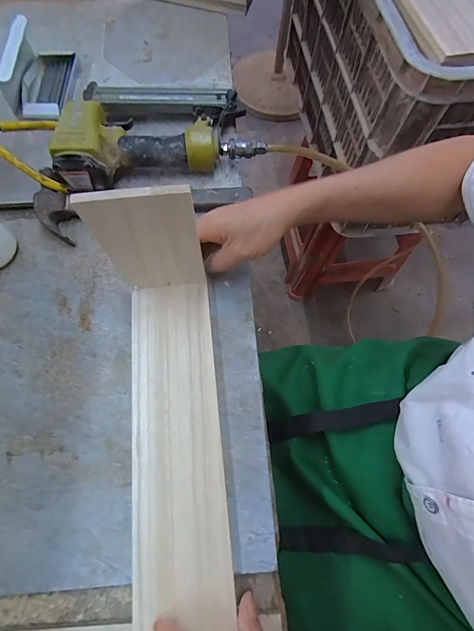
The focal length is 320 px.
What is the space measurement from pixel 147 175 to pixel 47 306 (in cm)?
21.3

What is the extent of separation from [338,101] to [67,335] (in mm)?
588

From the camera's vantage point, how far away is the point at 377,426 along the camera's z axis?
361 mm

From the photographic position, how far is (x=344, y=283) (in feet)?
3.376

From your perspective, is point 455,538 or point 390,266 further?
point 390,266

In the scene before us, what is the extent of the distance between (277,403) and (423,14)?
0.499 meters

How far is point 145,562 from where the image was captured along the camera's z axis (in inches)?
11.12

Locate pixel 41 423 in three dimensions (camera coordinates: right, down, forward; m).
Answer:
(-0.203, 0.112, 0.328)

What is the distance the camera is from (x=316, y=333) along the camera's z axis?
1.035 m

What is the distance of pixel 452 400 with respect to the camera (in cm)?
24.8

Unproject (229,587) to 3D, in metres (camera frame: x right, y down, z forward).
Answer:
(-0.007, 0.244, 0.282)

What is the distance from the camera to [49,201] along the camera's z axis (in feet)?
1.282

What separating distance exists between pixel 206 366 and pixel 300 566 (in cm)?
27.3

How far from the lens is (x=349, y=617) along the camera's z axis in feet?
1.131

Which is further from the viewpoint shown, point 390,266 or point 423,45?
point 390,266

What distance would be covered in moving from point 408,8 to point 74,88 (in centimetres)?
45.5

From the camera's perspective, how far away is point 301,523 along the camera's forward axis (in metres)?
0.400

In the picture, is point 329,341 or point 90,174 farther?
point 329,341

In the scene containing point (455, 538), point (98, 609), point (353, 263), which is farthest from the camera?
point (353, 263)

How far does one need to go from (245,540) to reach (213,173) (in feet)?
1.394

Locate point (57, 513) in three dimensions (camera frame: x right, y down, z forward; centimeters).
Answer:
(-17.0, 18.8, 29.9)

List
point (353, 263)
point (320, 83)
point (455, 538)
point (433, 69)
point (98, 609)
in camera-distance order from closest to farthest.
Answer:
point (455, 538) → point (98, 609) → point (433, 69) → point (320, 83) → point (353, 263)

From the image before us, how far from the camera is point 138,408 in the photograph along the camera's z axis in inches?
12.94
